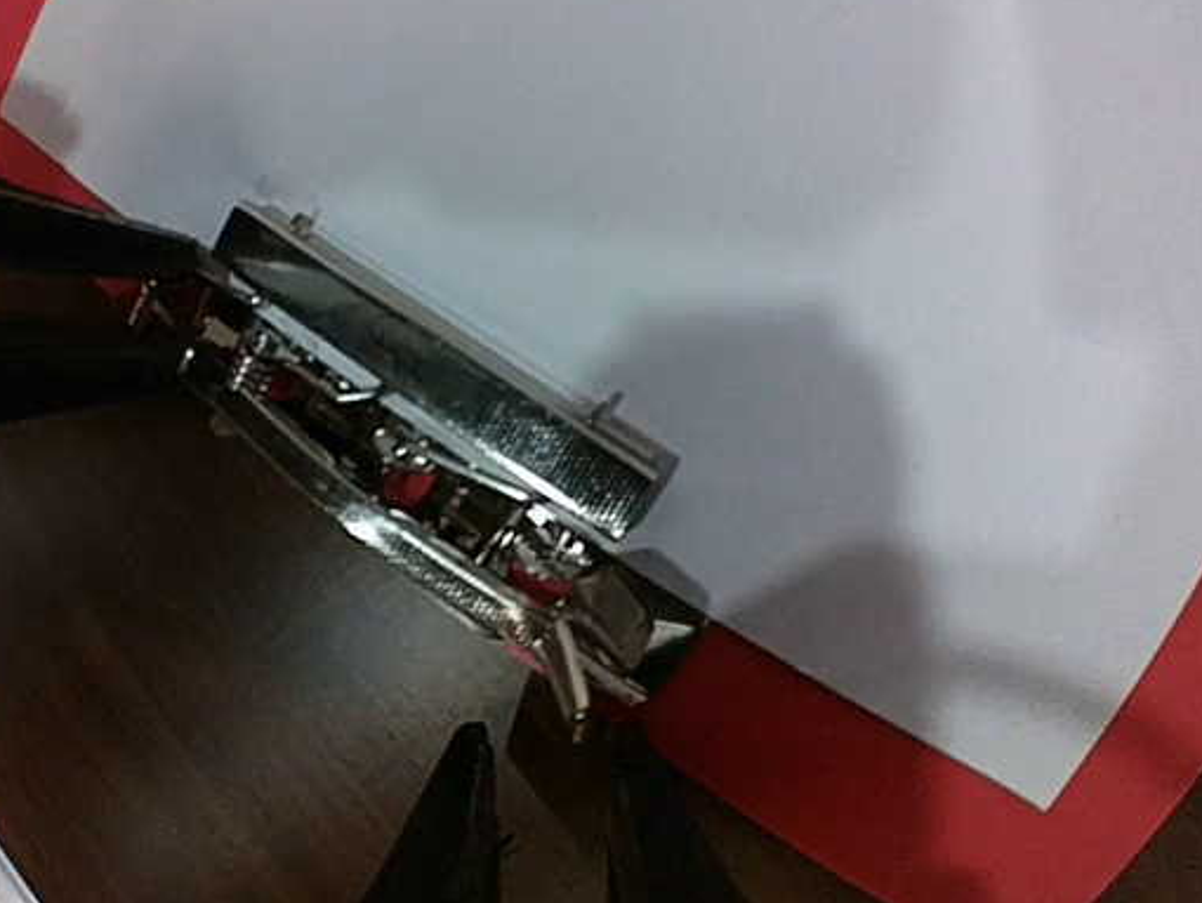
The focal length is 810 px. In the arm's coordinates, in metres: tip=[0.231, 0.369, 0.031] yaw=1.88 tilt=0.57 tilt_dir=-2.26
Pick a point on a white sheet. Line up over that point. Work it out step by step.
White sheet: pixel (835, 119)
Where the gripper would land: (548, 756)
Offset right in the picture ≈ 0.035 m
Offset up in the picture ≈ 0.077 m
Picture right, in the arm's axes = (cos(yaw), sin(yaw)) = (cos(1.88), sin(1.88)) = (-0.304, 0.953)
Picture up, in the arm's axes = (-sin(yaw), cos(yaw)) = (-0.953, -0.304)
Move = offset right · picture right + offset up · picture up = 0.035 · (-0.304, 0.953) + 0.077 · (-0.953, -0.304) = (-0.084, 0.010) m
Goal = tip + move = (0.231, 0.369) + (-0.084, 0.010) = (0.147, 0.379) m
Distance to move = √((-0.084)² + 0.010²) = 0.085 m
Lined up to begin with (within 0.02 m)? 0.085 ≥ 0.02, so no
